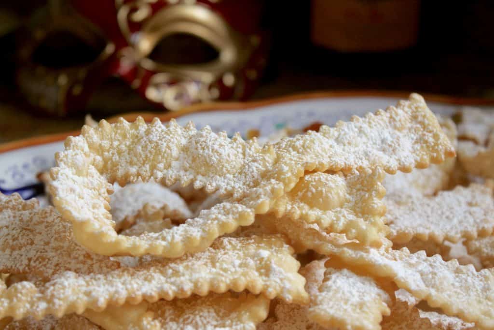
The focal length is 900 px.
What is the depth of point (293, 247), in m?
0.27
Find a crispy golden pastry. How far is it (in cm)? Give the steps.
Location: (223, 168)
Opposite edges: (54, 198), (443, 136)
Span in the image = sqrt((443 - 54)**2 + (198 - 136)**2) = 394 px
Real span ~ 12.0 cm
Depth = focal length * real span / span in the image = 900 * 12.0 / 394 = 27.4 cm
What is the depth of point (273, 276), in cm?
25.5
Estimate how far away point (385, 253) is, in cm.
26.6
